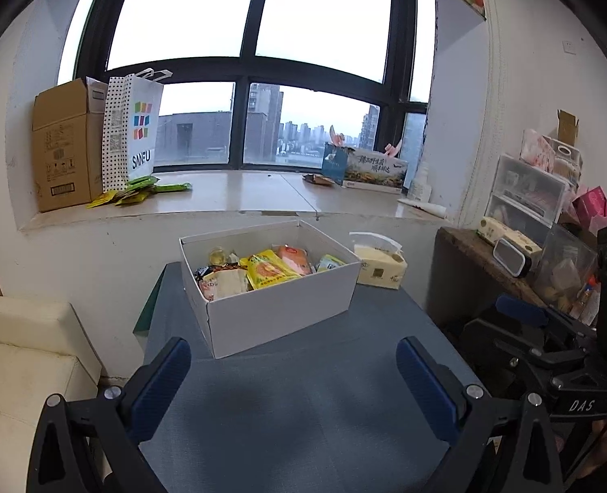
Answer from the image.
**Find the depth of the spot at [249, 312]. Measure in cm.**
34.0 centimetres

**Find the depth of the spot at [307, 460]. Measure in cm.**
22.2 centimetres

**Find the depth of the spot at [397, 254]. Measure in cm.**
58.3 centimetres

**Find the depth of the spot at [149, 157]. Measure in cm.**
83.2 centimetres

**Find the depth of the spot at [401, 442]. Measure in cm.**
24.8 centimetres

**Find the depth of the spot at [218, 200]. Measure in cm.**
62.4 centimetres

